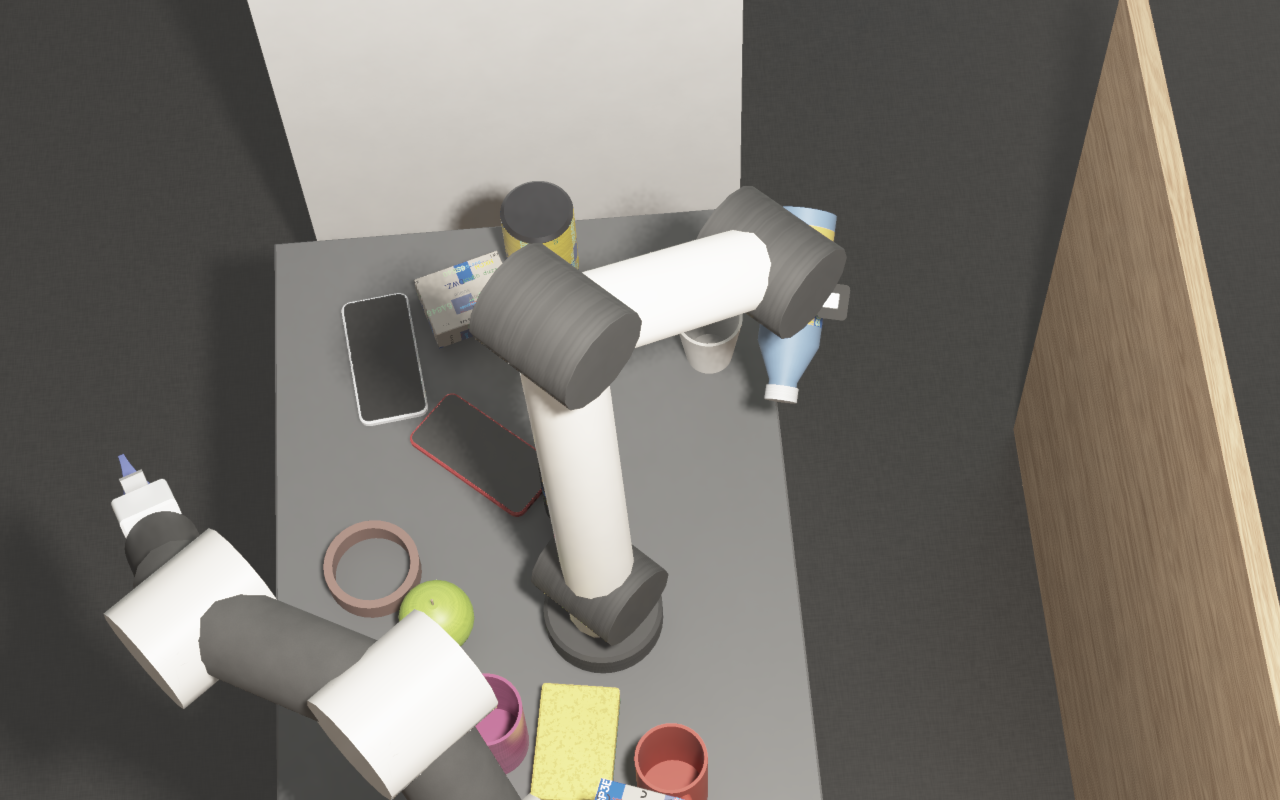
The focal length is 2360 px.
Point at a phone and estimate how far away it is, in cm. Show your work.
Pixel: (384, 359)
Endpoints: (351, 365), (417, 353)
Span in the image = sqrt((417 - 351)^2 + (365 - 353)^2) = 67 px
Actual span: about 6.8 cm
Depth = focal length * actual span / span in the image = 2360 * 6.8 / 67 = 239.5 cm
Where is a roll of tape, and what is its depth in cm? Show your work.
Pixel: (358, 536)
Endpoints: (359, 523), (386, 615)
Span in the image = sqrt((386 - 359)^2 + (615 - 523)^2) = 96 px
Actual span: about 9.8 cm
Depth = focal length * actual span / span in the image = 2360 * 9.8 / 96 = 240.9 cm
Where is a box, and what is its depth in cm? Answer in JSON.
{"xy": [454, 296], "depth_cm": 241.3}
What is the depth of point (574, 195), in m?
2.885
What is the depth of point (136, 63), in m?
3.340
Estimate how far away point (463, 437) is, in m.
2.361
